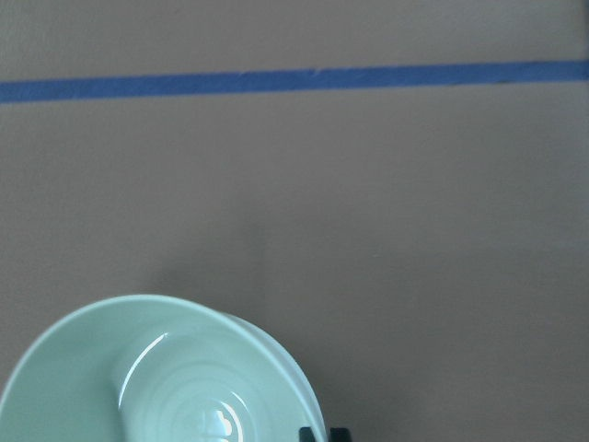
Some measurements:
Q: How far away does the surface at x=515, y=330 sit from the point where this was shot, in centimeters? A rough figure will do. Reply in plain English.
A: The camera is 19 centimetres from the surface at x=515, y=330.
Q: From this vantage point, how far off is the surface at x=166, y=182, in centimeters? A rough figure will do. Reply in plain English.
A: Maybe 19 centimetres.
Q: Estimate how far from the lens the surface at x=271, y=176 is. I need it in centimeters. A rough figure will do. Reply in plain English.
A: It's roughly 19 centimetres from the lens.
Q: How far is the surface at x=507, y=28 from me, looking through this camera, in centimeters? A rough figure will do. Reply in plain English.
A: Roughly 20 centimetres.
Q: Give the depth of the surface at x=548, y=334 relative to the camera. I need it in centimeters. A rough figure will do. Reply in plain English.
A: Depth: 19 centimetres.
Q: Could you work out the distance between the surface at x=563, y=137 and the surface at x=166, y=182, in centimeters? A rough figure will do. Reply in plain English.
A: 18 centimetres
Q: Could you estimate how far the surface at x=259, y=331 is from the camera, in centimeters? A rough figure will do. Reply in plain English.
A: I'd estimate 18 centimetres.
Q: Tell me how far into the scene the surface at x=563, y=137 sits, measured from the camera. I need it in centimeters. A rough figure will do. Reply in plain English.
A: Roughly 19 centimetres.
